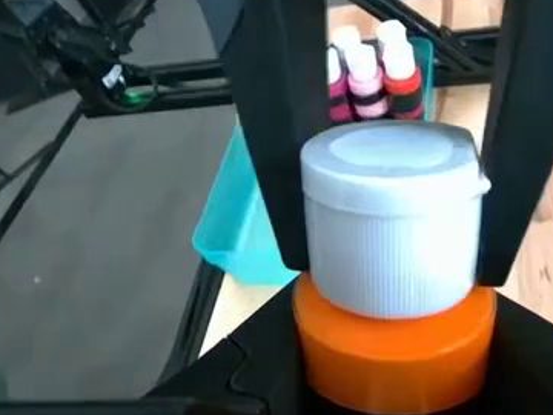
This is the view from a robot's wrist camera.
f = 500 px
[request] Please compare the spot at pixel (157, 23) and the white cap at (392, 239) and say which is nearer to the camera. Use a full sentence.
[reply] When the spot at pixel (157, 23) and the white cap at (392, 239) are compared by distance to the camera, the closer is the white cap at (392, 239).
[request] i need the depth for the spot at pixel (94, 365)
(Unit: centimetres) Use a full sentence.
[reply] The image puts the spot at pixel (94, 365) at a depth of 152.0 cm.
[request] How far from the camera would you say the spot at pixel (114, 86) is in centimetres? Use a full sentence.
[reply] From the viewpoint of this photo, the spot at pixel (114, 86) is 68.6 cm away.
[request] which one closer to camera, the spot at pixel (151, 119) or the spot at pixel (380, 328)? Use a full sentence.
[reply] Between the spot at pixel (151, 119) and the spot at pixel (380, 328), the one that comes first in depth is the spot at pixel (380, 328).
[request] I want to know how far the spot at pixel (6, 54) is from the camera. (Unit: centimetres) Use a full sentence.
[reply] Looking through the camera, the spot at pixel (6, 54) is about 248.9 cm away.
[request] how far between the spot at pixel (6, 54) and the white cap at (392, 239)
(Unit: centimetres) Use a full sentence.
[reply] The distance separating the spot at pixel (6, 54) and the white cap at (392, 239) is roughly 282.6 cm.
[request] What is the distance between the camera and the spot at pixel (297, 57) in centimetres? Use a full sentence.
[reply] The camera sees the spot at pixel (297, 57) at a depth of 7.7 cm.
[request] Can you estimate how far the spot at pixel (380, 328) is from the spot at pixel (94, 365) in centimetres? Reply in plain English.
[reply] Straight-line distance, the spot at pixel (94, 365) to the spot at pixel (380, 328): 160.6 cm.
